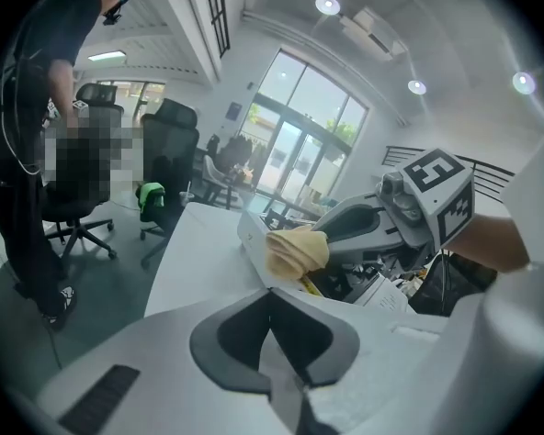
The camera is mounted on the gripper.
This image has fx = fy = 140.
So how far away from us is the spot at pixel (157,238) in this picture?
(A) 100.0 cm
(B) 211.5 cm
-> A
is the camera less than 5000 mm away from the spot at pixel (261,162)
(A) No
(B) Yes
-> B
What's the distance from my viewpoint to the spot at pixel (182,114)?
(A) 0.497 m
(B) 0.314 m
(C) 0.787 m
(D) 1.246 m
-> C
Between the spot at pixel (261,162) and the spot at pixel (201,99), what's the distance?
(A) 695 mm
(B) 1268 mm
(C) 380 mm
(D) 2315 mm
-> D
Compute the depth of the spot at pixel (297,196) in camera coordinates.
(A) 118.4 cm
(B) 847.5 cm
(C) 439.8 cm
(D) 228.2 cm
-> C
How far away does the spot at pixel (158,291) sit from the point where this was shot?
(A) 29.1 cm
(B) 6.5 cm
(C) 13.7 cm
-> C
